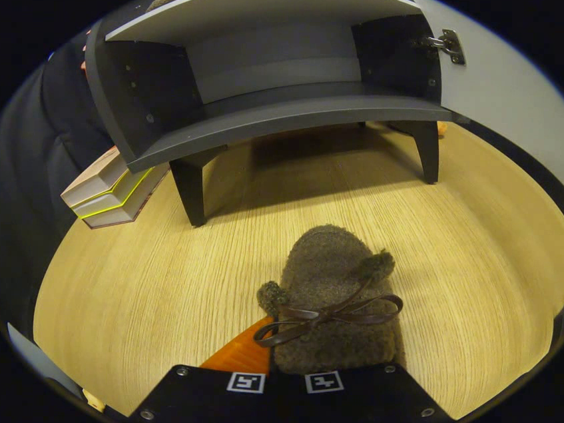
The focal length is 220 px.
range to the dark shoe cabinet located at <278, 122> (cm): 15.9
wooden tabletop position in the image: <151, 292>
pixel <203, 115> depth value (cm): 24.5
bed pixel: no bed in this image
